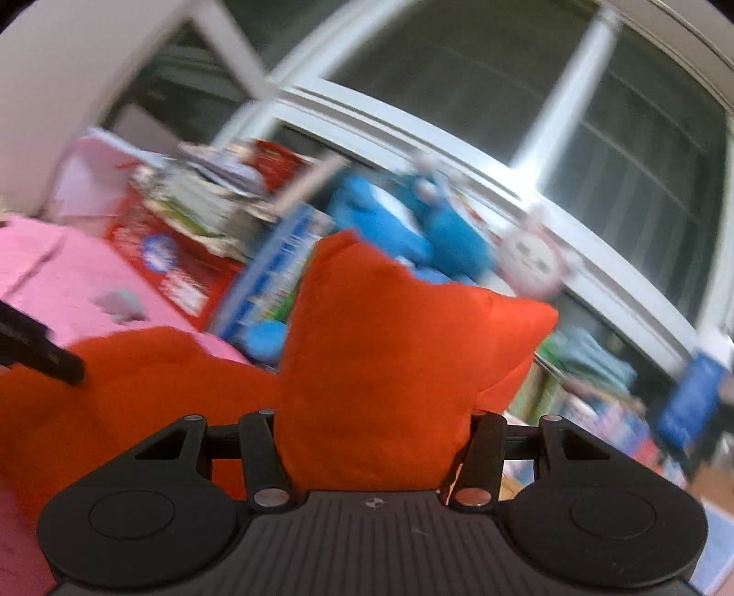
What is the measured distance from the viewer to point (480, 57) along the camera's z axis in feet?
2.57

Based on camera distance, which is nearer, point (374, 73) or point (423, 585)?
point (423, 585)

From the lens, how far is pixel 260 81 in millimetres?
718

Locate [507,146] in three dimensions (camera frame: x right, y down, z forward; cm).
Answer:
(34.2, -43.9, 76.4)

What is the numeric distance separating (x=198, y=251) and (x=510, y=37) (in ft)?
3.65

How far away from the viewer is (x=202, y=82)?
1.923 feet

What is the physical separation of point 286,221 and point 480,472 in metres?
0.56

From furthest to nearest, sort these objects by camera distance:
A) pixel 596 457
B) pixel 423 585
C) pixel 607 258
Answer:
1. pixel 607 258
2. pixel 596 457
3. pixel 423 585

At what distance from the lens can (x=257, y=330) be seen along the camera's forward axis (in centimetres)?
52.8

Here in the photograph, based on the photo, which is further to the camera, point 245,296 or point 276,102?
point 276,102

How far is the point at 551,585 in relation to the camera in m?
0.03

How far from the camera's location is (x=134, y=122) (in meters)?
0.49

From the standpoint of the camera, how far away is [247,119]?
30.52 inches

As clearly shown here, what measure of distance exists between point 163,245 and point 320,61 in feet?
2.21

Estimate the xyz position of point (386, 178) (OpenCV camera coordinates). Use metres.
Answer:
(0.024, -0.273, 0.641)

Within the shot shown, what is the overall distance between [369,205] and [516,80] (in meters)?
0.69

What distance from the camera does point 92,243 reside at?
503 millimetres
